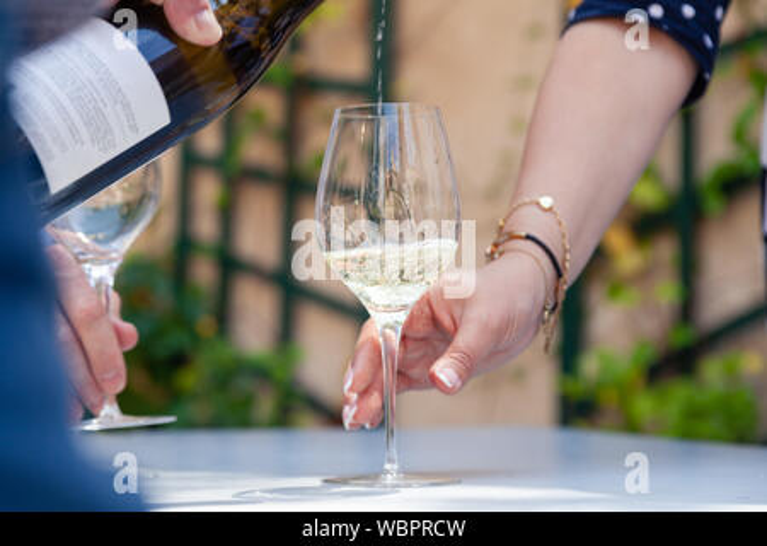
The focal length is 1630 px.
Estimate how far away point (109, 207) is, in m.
1.081
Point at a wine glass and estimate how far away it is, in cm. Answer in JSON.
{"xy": [387, 232], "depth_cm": 84.7}
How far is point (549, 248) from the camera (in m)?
1.070
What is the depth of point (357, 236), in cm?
85.2
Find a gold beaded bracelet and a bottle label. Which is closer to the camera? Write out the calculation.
Gold beaded bracelet: at (559, 270), depth ≈ 107.6 cm
Bottle label: at (86, 101), depth ≈ 77.5 cm
Comparison: 77.5 < 107.6
Closer to the camera: bottle label
